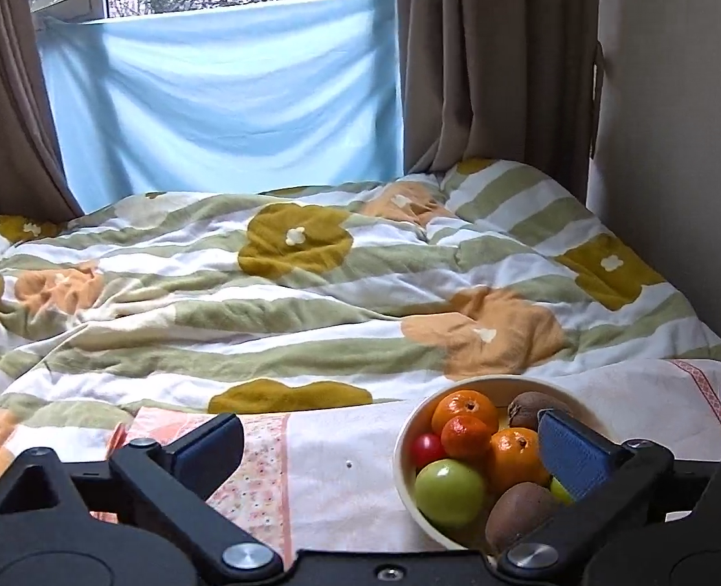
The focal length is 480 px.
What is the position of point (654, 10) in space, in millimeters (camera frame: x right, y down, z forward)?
(753, -752, 929)

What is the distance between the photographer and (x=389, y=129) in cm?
151.7

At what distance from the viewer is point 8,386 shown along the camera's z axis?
2.468 feet

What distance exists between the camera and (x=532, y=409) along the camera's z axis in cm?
38.5

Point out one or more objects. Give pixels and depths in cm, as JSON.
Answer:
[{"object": "rumpled flower-patterned duvet", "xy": [294, 280], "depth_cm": 95.8}]

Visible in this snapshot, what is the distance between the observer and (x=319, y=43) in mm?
1349

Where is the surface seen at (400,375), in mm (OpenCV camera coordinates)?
(62, 128, 740)

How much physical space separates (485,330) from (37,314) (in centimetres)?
92.4

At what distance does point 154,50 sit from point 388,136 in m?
0.818

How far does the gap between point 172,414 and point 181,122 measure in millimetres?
1200

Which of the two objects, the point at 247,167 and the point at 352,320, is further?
the point at 247,167

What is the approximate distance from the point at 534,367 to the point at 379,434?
416mm

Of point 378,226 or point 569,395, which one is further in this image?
point 378,226

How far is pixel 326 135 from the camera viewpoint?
1502mm

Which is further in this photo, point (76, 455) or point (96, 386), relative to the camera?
point (96, 386)

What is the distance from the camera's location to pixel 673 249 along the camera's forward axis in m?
1.070

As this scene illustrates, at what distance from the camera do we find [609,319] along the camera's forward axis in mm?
815

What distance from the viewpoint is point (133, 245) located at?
1125 millimetres
